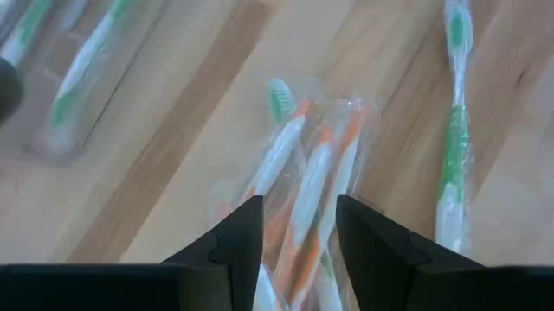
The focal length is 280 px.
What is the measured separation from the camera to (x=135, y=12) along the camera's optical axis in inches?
8.03

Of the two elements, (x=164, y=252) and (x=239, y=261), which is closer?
(x=239, y=261)

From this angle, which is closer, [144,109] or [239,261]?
[239,261]

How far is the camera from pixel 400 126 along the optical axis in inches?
7.26

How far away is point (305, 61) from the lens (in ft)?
0.64

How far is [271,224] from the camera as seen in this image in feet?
0.56

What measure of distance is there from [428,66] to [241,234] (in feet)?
0.59

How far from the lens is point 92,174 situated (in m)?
0.19

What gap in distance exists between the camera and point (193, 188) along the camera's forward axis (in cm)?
18.8

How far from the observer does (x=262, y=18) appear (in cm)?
19.9

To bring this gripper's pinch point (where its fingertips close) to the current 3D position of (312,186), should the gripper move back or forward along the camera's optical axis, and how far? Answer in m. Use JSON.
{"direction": "forward", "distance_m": 0.059}

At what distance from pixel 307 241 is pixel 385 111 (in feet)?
0.32

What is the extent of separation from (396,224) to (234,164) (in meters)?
0.13

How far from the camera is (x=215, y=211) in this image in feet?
0.61

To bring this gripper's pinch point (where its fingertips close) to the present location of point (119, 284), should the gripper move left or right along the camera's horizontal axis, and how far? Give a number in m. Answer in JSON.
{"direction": "left", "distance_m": 0.029}

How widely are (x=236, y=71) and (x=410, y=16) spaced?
0.416 ft

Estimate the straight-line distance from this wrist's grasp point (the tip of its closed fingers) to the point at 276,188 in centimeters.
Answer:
6.5

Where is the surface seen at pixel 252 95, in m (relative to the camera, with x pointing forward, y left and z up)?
(0.193, 0.018, 0.043)

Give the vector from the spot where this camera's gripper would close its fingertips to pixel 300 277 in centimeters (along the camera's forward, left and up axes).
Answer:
(5.8, -0.3, -5.3)

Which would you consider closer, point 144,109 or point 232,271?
point 232,271

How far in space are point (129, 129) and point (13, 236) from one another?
0.354 feet

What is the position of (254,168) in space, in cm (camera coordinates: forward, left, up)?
(17.8, 1.6, -0.6)

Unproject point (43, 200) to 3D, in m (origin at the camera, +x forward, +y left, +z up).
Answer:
(0.193, 0.164, -0.030)

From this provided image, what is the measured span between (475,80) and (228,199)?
7.17 inches

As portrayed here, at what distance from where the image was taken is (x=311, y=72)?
192 millimetres
